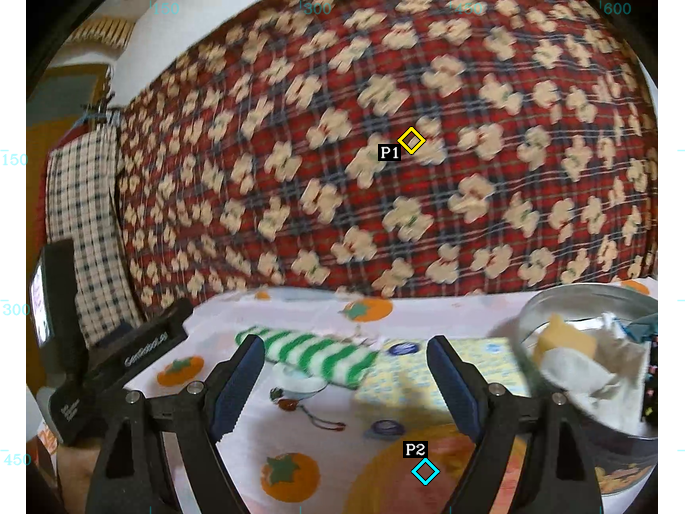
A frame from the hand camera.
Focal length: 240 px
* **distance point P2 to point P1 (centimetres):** 39
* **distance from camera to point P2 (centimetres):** 9
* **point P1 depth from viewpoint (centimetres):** 32
